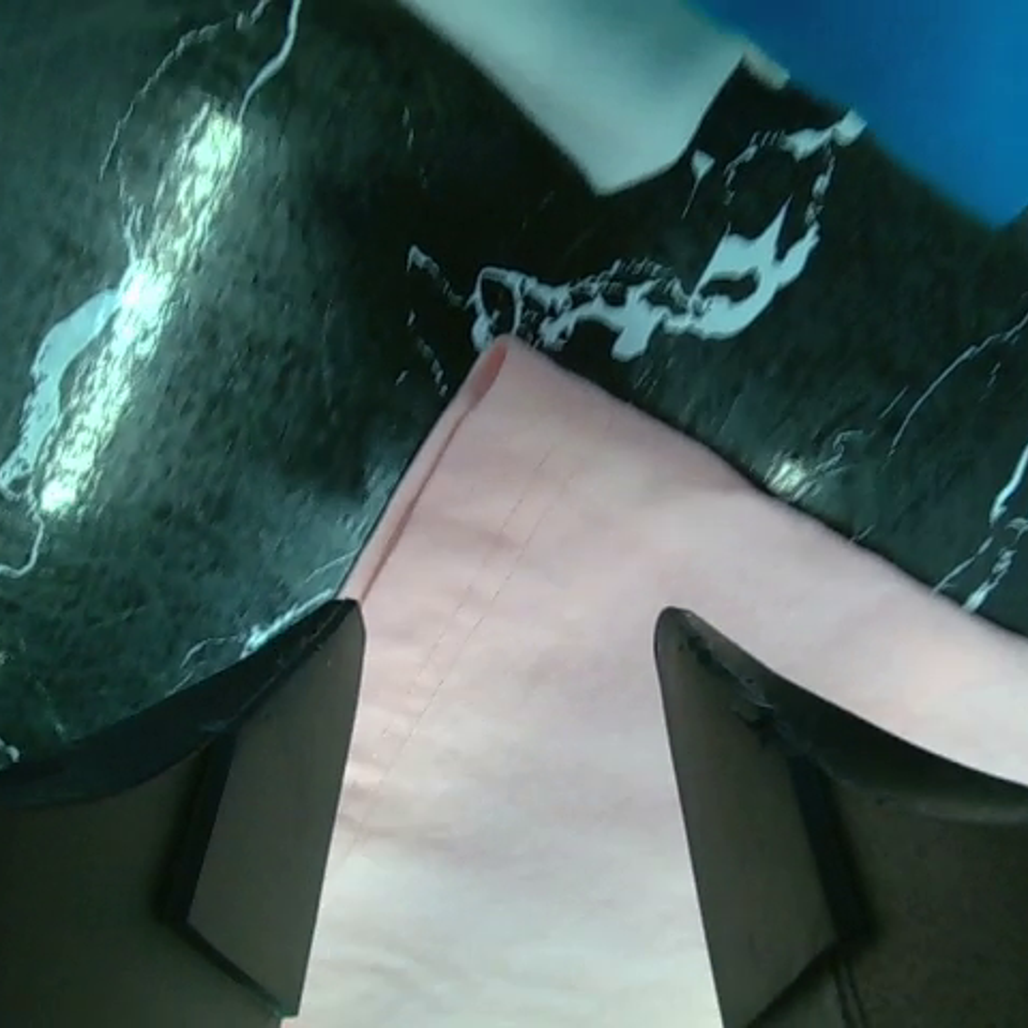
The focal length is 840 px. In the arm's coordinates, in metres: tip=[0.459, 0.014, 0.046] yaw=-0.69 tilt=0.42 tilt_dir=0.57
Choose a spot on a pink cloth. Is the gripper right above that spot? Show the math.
Pink cloth: at (508, 879)
Going straight down, the gripper lands at: (491, 548)
Error right in the picture ≈ 0.004 m
Error up in the picture ≈ -0.106 m
Picture right, in the arm's axes = (cos(yaw), sin(yaw)) = (cos(-0.69), sin(-0.69)) = (0.771, -0.637)
Picture up, in the arm's axes = (-sin(yaw), cos(yaw)) = (0.637, 0.771)
Move = error right · picture right + error up · picture up = 0.004 · (0.771, -0.637) + (-0.106) · (0.637, 0.771) = (-0.064, -0.084) m
Goal = tip + move = (0.459, 0.014) + (-0.064, -0.084) = (0.395, -0.070) m
Distance to move = √((-0.064)² + (-0.084)²) = 0.106 m
Lined up (within 0.02 m)? 0.106 ≥ 0.02, so no
